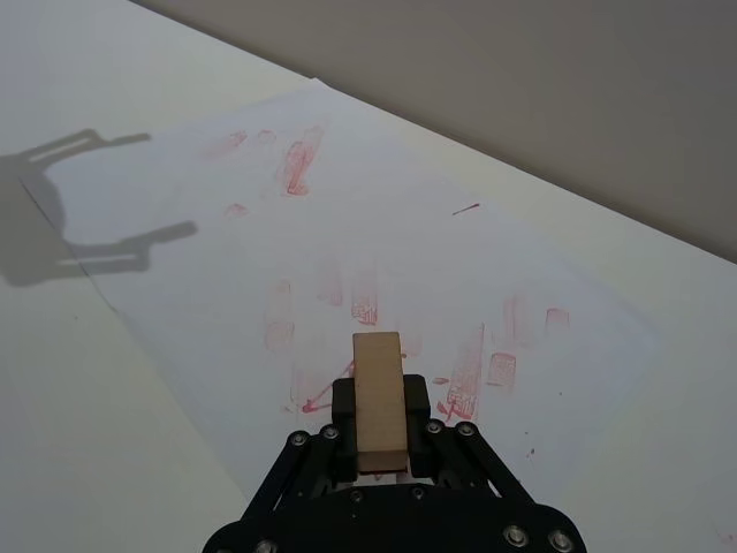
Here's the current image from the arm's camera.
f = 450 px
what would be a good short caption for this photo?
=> robot gripper holding a wooden block over marked paper
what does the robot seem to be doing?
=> stamping red marks on paper
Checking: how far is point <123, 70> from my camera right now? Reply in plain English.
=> Point <123, 70> has a depth from the camera of 31.7 centimeters.
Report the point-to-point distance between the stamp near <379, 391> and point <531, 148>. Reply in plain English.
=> From the stamp near <379, 391> to point <531, 148> it is 24.6 centimeters.
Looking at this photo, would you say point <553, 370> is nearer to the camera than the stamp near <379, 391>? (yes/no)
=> no
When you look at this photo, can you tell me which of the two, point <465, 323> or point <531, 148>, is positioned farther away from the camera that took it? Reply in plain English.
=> Looking at point <465, 323> and point <531, 148>, the one further back is point <531, 148>.
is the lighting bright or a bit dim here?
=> a bit dim
